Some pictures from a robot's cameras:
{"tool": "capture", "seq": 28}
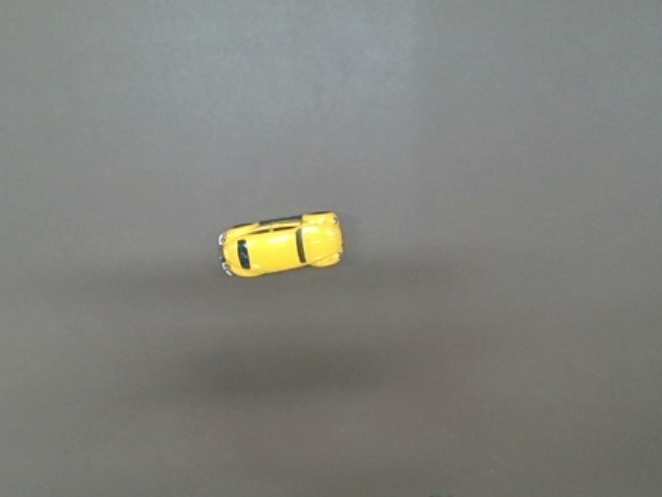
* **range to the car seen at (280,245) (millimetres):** 503
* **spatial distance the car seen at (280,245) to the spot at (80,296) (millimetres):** 196
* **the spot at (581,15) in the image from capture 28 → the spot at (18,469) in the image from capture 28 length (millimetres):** 669
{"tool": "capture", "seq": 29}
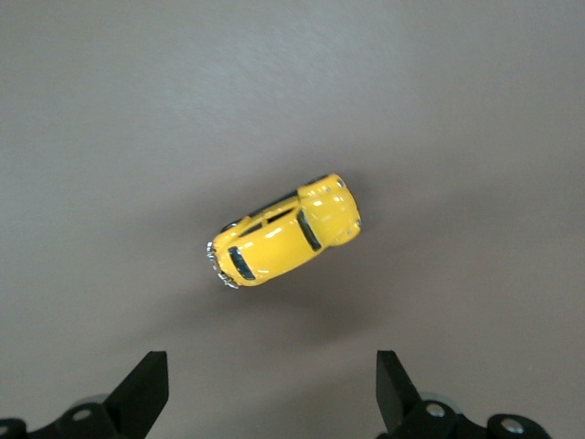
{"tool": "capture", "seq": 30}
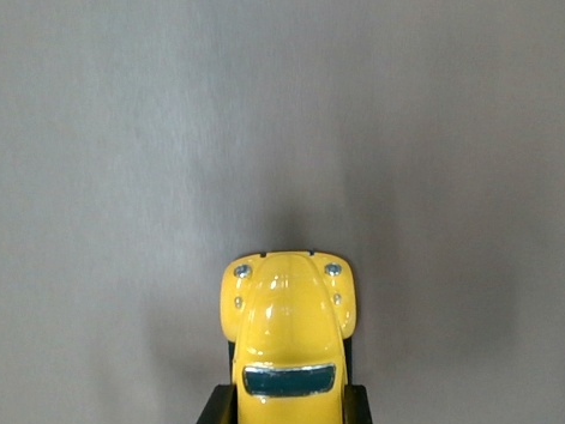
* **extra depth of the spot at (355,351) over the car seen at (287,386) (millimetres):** 31
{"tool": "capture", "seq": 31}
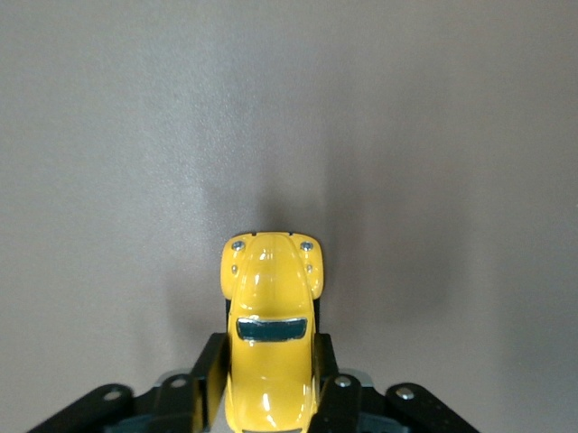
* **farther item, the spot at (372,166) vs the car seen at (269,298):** spot at (372,166)
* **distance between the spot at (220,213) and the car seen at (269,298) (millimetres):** 51
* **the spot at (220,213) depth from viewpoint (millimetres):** 172
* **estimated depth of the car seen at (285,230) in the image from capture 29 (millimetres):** 229
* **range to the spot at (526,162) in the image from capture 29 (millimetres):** 257
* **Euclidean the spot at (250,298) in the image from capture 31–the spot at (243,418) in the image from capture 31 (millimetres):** 50
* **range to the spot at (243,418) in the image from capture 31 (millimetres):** 145
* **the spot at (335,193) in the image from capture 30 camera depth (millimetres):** 172
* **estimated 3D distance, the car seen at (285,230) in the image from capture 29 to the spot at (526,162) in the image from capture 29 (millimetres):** 185
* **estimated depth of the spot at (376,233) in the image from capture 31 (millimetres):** 177
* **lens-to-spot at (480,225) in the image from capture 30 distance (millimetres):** 172
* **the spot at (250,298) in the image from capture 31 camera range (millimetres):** 147
